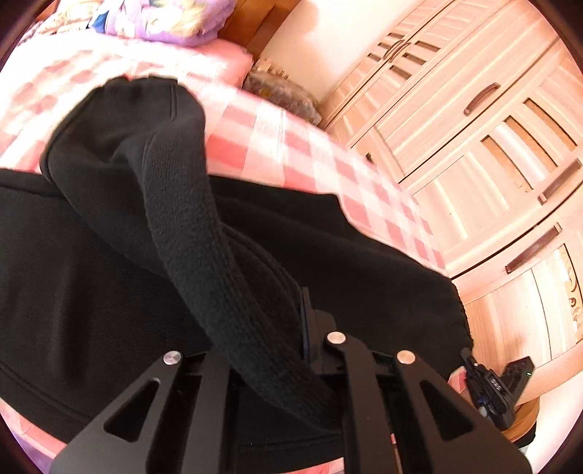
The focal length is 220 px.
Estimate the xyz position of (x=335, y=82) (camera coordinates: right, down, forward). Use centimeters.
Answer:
(34.5, -122.2, 140.0)

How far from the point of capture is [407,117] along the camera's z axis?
29.74 inches

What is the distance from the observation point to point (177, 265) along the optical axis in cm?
6.5

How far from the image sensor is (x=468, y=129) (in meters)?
0.495

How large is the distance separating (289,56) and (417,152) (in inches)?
48.69

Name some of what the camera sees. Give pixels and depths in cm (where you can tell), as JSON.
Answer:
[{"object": "pink checked bedsheet", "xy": [310, 153], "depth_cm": 37.0}, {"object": "black pants", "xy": [364, 263]}]

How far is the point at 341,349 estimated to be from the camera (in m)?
0.071

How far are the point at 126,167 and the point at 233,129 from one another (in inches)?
7.45

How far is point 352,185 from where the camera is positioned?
0.398 meters

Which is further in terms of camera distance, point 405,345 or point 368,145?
point 368,145

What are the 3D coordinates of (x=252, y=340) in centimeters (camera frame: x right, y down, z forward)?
(-1.1, 3.0, 6.2)

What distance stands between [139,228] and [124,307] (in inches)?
2.03

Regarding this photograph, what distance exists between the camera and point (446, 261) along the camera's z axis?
51.3 cm

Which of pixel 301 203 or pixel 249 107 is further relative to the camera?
pixel 249 107

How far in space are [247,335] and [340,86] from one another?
1770mm

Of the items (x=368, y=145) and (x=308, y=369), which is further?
(x=368, y=145)

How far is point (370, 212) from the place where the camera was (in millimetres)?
381

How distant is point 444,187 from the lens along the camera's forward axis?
56.7 centimetres
